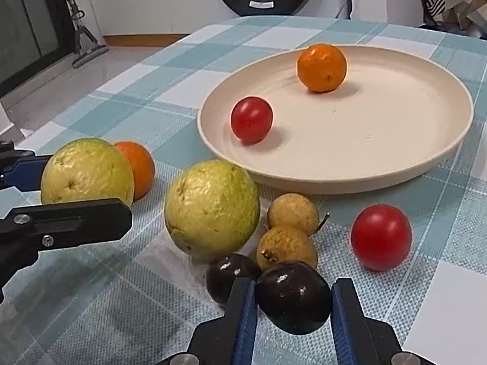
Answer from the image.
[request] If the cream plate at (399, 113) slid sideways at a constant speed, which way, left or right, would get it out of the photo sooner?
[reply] right
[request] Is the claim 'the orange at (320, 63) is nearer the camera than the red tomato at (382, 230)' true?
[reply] no
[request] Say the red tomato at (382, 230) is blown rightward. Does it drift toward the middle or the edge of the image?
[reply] the edge
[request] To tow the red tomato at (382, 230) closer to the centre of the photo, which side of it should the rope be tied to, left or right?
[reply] left
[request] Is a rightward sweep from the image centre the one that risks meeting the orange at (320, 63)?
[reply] yes
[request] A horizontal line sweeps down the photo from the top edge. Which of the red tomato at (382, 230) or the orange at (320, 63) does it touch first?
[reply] the orange
